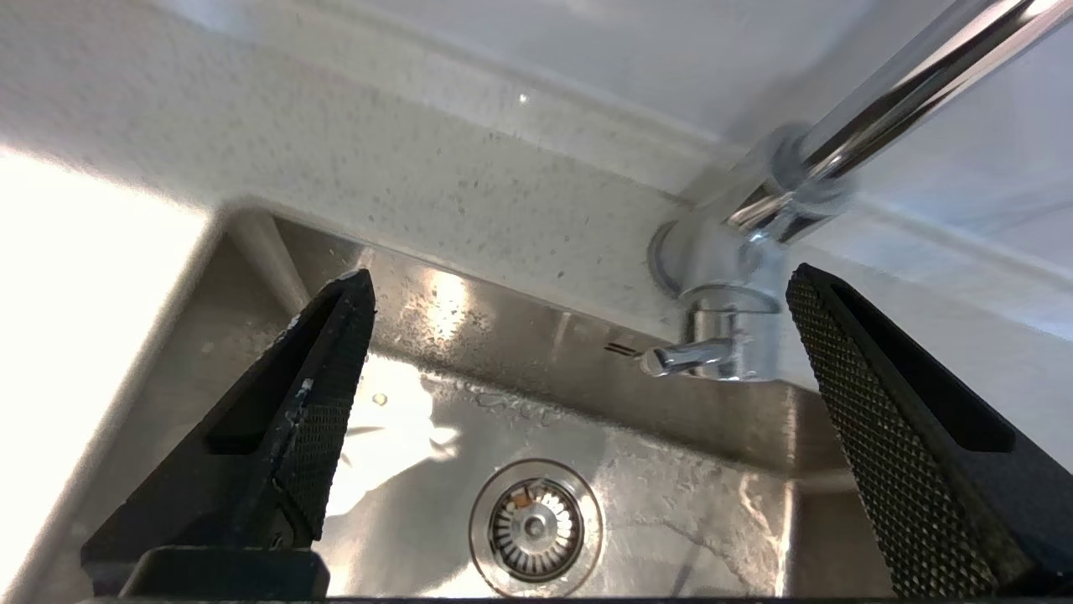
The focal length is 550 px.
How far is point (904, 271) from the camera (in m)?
0.381
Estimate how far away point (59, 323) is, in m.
0.261
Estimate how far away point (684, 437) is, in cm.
52.9
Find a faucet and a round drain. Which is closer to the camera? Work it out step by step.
Faucet: pixel (717, 250), depth ≈ 28.7 cm
Round drain: pixel (534, 523), depth ≈ 50.3 cm
Comparison: 28.7 < 50.3
Answer: faucet
